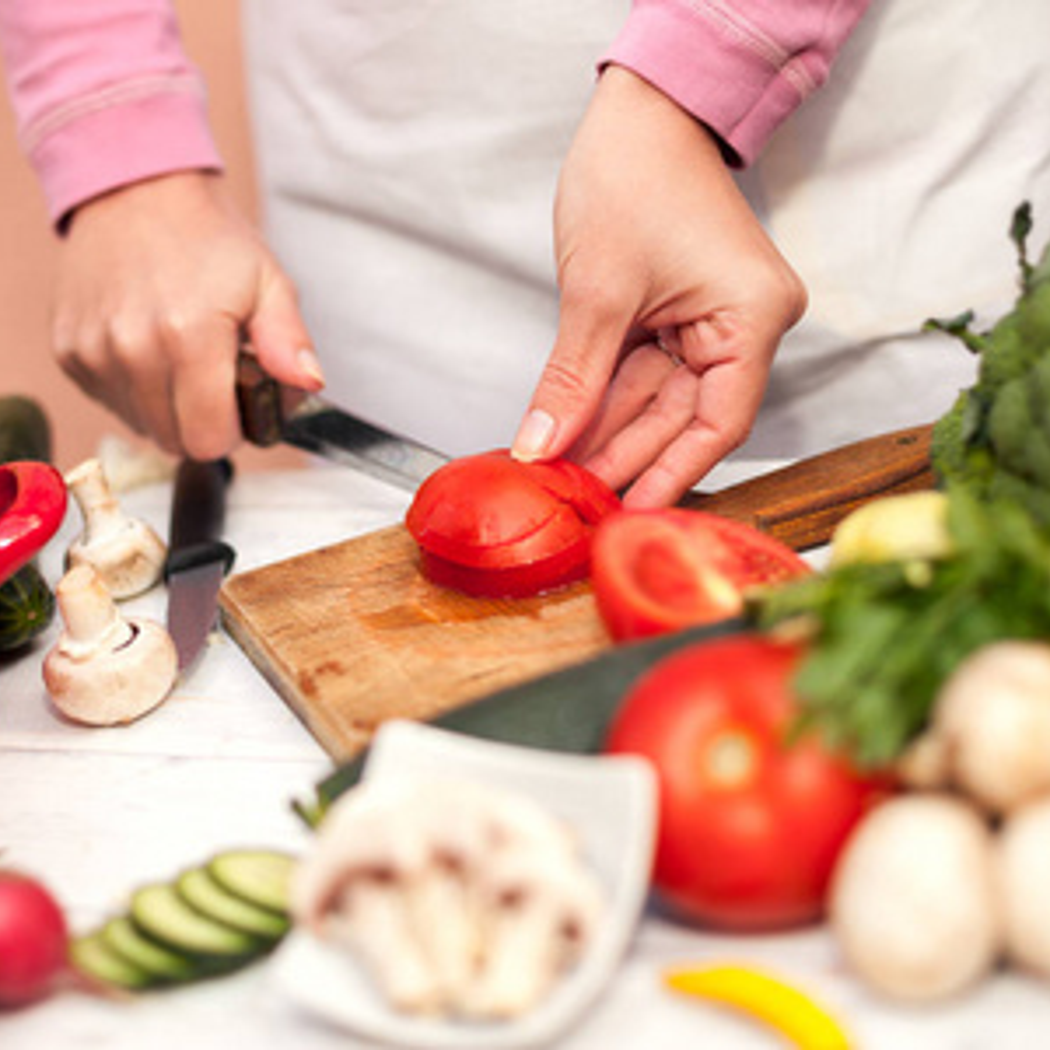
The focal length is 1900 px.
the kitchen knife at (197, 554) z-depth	29.9 inches
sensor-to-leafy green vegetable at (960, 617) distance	19.1 inches
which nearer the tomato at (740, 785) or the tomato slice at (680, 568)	The tomato
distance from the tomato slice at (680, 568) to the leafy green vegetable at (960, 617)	5.8 inches
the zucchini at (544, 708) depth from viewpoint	21.9 inches
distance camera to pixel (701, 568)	24.2 inches
